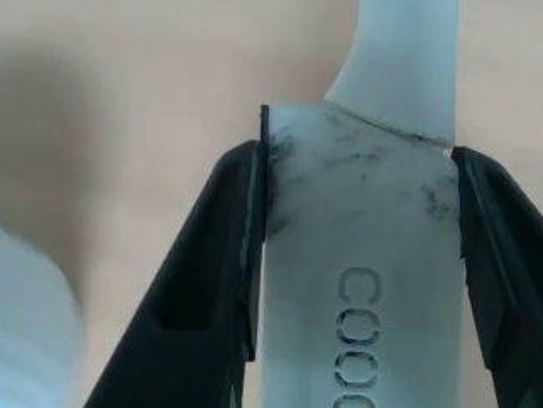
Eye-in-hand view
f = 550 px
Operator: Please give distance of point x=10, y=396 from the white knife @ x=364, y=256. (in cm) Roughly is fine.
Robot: 22 centimetres.
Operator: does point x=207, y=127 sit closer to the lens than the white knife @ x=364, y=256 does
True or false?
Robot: False.
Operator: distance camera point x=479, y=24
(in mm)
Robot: 463 millimetres.
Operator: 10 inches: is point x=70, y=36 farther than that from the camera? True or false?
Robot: True.
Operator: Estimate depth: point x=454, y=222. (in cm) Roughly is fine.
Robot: 13 centimetres.
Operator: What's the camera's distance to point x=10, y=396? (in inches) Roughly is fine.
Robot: 11 inches.
